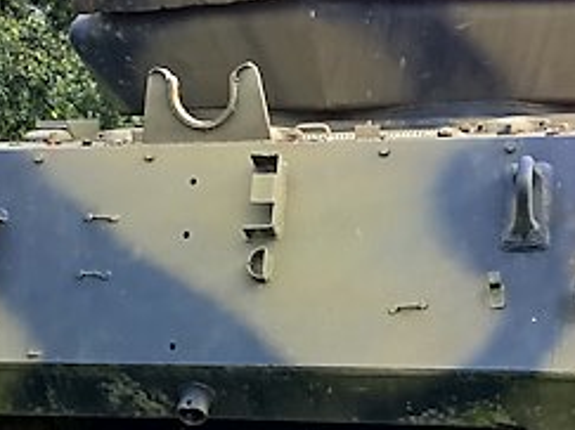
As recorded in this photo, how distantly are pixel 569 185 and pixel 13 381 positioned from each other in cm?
161

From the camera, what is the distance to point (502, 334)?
3.61 meters

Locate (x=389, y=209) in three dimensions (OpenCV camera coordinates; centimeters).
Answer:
(28, -2, 394)

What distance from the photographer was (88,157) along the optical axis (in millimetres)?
4164

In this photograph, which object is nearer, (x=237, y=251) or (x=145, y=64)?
(x=237, y=251)

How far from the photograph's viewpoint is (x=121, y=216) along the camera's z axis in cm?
404

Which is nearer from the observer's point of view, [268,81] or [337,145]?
[337,145]

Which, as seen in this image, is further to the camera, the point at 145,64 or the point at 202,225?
the point at 145,64

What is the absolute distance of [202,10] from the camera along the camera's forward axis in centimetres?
583

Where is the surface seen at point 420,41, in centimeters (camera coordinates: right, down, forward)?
(51, -67, 553)

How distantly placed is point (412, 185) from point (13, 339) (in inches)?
47.0

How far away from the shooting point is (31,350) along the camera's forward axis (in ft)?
12.4

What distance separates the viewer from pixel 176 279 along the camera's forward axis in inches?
152

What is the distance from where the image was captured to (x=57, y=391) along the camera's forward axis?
3.85 metres

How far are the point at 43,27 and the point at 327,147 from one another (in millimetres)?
9298

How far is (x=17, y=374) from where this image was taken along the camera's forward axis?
3816 mm

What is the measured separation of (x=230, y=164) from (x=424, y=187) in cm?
57

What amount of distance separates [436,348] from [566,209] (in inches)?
21.7

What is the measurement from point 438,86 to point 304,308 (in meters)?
2.07

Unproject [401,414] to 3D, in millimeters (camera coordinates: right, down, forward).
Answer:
(302, 532, 3741)

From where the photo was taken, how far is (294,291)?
379 cm
